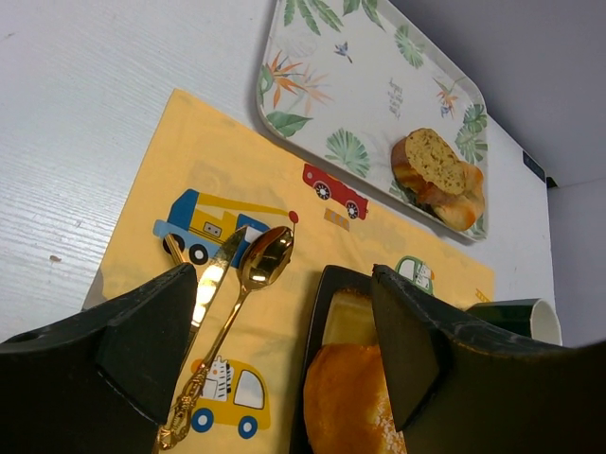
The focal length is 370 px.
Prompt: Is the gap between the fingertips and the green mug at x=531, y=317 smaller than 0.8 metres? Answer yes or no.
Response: yes

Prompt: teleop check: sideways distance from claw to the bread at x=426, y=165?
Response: right by 17.5 centimetres

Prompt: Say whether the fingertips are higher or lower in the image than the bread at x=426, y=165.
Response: lower

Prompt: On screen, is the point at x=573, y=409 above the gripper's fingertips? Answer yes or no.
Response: no

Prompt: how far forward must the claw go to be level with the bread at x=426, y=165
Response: 29.5 centimetres

